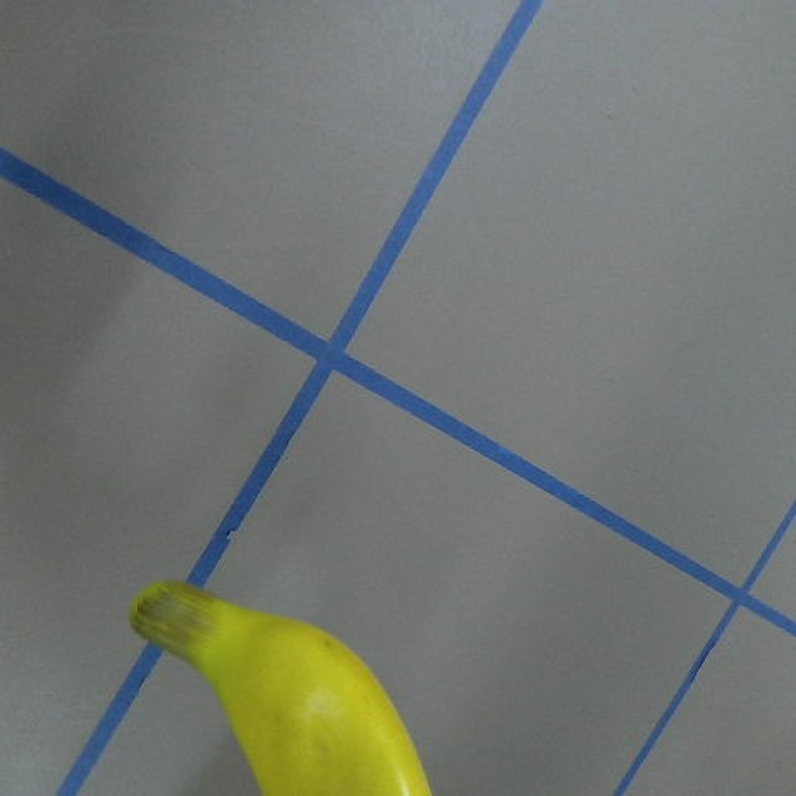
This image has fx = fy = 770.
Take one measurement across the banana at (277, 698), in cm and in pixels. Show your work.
Real size ~ 3.4 cm
Endpoints: (234, 733), (346, 646)
Size in pixels = sqrt((346 - 234)**2 + (733 - 646)**2) = 142 px
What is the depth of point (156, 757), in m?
0.40
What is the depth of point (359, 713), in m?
0.17
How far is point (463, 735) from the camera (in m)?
0.49
